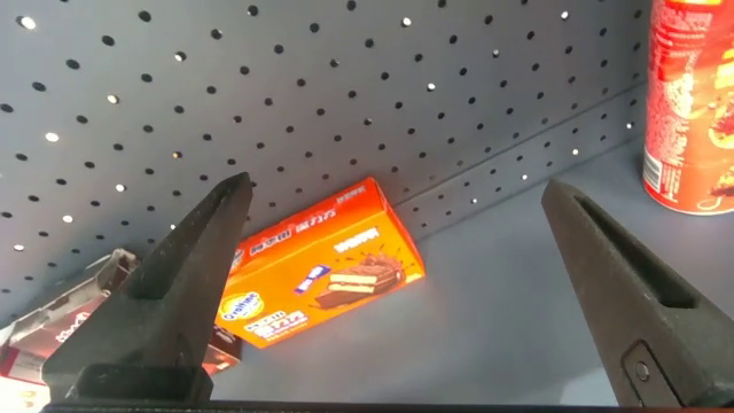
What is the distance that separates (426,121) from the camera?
0.28 m

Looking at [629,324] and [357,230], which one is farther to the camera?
[357,230]

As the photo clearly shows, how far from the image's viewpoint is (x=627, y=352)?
0.08m

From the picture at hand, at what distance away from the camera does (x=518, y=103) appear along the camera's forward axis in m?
0.28

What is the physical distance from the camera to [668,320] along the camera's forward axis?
73mm

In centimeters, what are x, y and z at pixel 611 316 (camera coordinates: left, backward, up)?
(-5.8, -8.9, -2.5)

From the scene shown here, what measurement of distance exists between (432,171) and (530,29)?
12.0cm

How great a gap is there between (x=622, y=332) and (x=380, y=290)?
0.25 meters

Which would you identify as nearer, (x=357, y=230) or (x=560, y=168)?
(x=357, y=230)

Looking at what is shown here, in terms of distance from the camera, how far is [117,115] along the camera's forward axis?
222 mm

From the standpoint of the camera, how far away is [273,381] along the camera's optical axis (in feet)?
1.05

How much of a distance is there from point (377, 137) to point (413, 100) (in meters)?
0.04

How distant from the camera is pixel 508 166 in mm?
323

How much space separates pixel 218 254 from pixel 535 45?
0.25m

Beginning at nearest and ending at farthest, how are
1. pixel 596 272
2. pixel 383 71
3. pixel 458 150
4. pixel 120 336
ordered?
pixel 120 336
pixel 596 272
pixel 383 71
pixel 458 150

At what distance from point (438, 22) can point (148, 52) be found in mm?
168

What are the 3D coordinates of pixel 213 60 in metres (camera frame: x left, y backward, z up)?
(0.088, -0.214, 0.086)

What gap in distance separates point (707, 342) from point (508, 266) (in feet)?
0.79

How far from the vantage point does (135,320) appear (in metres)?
0.07

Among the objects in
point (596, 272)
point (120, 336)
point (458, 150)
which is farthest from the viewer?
point (458, 150)

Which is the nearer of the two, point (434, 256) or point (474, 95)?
point (474, 95)

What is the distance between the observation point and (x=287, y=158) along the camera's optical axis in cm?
27.0

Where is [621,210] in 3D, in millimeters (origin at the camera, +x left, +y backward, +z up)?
(-202, -297, 0)
